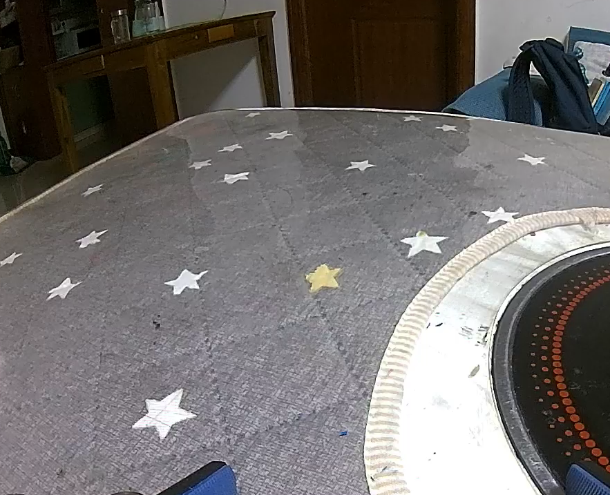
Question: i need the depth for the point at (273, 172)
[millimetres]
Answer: About 396 millimetres

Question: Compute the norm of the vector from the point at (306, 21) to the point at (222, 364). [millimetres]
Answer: About 2204 millimetres

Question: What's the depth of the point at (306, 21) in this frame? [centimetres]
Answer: About 213.4 centimetres

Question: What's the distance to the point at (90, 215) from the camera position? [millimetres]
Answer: About 383 millimetres

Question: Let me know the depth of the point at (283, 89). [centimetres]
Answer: About 233.7 centimetres

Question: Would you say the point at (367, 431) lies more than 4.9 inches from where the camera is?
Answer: Yes

